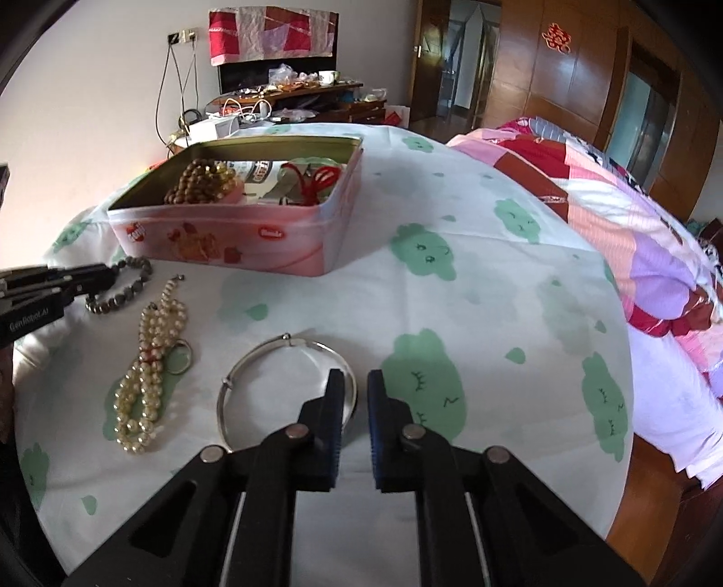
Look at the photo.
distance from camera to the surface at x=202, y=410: 11.2 centimeters.
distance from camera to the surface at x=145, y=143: 91.7 centimeters.
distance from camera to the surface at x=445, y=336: 14.2 centimeters.
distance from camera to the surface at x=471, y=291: 16.3 centimeters.
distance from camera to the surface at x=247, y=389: 12.1 centimeters.
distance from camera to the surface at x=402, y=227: 20.4 centimeters.
